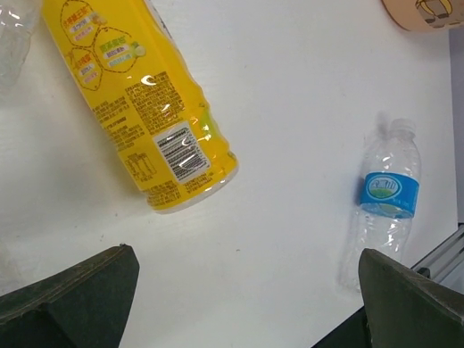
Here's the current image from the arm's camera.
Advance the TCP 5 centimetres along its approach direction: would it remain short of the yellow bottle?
Yep.

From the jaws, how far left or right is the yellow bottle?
The left-right offset of the yellow bottle with respect to the end effector is 6.3 centimetres left.

